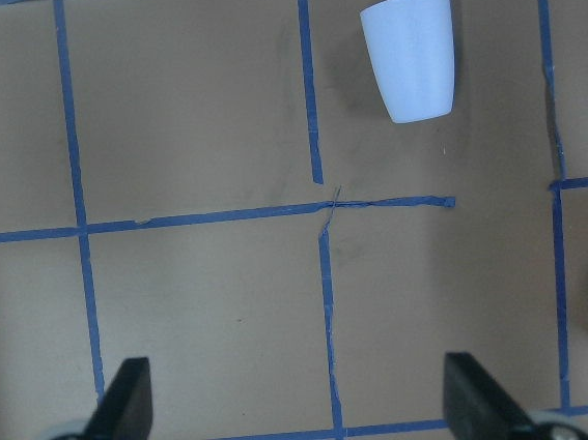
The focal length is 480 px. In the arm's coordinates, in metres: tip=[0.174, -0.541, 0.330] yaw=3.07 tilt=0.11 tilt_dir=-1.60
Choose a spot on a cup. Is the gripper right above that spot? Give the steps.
Cup: at (407, 28)
Going straight down, the gripper lands at: (275, 251)
Gap right in the picture ≈ 0.114 m
Gap up in the picture ≈ 0.197 m
Picture right, in the arm's axes = (cos(yaw), sin(yaw)) = (cos(3.07), sin(3.07)) = (-0.997, 0.072)
Picture up, in the arm's axes = (-sin(yaw), cos(yaw)) = (-0.072, -0.997)
Move = gap right × picture right + gap up × picture up = 0.114 × (-0.997, 0.072) + 0.197 × (-0.072, -0.997) = (-0.128, -0.188) m
Target = tip + move = (0.174, -0.541) + (-0.128, -0.188) = (0.046, -0.729) m
Distance to move = √((-0.128)² + (-0.188)²) = 0.227 m
Lined up (within 0.02 m)? 0.227 ≥ 0.02, so no
